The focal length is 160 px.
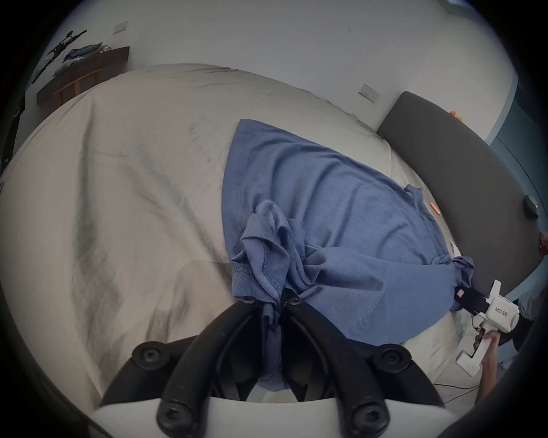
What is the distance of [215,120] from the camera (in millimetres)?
245

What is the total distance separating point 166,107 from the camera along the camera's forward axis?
0.773 ft

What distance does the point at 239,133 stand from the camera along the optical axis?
236 mm

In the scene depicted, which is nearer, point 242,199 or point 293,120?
point 242,199

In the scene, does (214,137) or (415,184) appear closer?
(214,137)

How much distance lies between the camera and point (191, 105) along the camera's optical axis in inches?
10.39

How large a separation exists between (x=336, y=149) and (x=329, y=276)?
0.320 meters

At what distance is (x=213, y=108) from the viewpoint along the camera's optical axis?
277mm

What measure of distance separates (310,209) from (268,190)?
55 millimetres

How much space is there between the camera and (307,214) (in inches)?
7.26

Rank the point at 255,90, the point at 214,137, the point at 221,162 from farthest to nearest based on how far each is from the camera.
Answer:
the point at 255,90
the point at 214,137
the point at 221,162

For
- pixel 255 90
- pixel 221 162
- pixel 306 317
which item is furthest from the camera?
pixel 255 90

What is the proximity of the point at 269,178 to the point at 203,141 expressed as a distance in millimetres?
112

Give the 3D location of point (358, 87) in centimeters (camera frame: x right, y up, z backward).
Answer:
(63.7, 100.4, -85.5)

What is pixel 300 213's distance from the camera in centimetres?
17.8

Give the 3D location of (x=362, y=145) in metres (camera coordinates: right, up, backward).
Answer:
(0.313, 0.264, -0.485)

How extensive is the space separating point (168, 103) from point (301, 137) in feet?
1.000

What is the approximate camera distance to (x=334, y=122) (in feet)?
1.785

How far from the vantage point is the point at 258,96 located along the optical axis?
427mm

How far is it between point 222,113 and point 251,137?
11.1 centimetres

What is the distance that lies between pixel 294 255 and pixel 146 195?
0.154m

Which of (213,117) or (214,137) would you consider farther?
(213,117)

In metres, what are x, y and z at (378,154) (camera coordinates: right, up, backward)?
(0.402, 0.251, -0.511)
